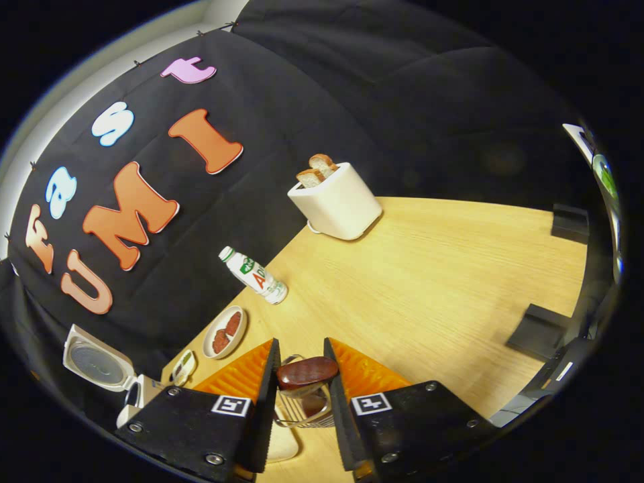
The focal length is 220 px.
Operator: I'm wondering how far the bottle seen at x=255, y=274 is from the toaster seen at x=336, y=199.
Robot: My estimate is 10in.
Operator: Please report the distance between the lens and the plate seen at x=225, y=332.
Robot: The camera is 21in from the plate seen at x=225, y=332.
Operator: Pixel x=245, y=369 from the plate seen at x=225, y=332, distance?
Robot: It comes to 21in.
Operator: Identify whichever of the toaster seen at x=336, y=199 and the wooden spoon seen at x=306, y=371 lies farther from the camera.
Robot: The toaster, it's more distant.
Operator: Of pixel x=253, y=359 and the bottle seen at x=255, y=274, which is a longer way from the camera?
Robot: It would be the bottle seen at x=255, y=274.
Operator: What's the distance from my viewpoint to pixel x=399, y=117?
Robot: It's 27in away.
